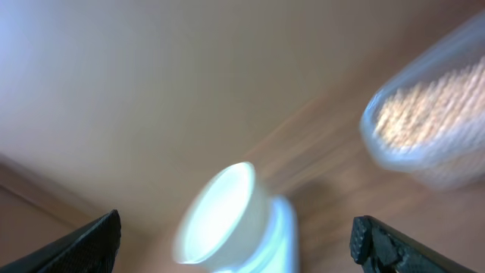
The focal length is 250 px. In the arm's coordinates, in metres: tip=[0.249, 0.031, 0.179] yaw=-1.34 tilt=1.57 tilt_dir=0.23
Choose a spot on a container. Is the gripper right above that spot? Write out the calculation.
Container: at (445, 161)
Where the gripper would land: below the image
Error right in the image ≈ 0.084 m
Error up in the image ≈ 0.105 m
Image right, in the arm's axes = (cos(yaw), sin(yaw)) = (cos(-1.34), sin(-1.34)) = (0.229, -0.973)
Image up, in the arm's axes = (-sin(yaw), cos(yaw)) = (0.973, 0.229)
Move = error right × image right + error up × image up = 0.084 × (0.229, -0.973) + 0.105 × (0.973, 0.229) = (0.121, -0.058) m
Target = tip + move = (0.249, 0.031) + (0.121, -0.058) = (0.370, -0.027) m
Distance to move = √(0.121² + (-0.058)²) = 0.134 m
Lined up (within 0.02 m)? 0.134 ≥ 0.02, so no
